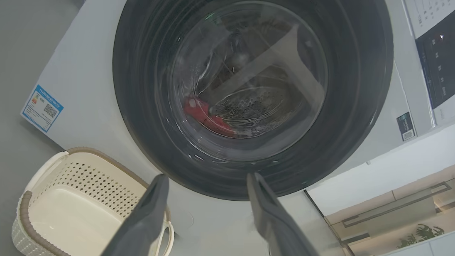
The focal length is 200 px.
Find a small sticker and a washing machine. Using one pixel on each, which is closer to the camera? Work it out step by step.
Small sticker: at (42, 109), depth ≈ 40.4 cm
Washing machine: at (293, 81), depth ≈ 35.9 cm
Comparison: 35.9 < 40.4
Closer: washing machine
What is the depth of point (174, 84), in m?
0.378
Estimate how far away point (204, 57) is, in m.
0.353
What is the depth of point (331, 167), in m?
0.371
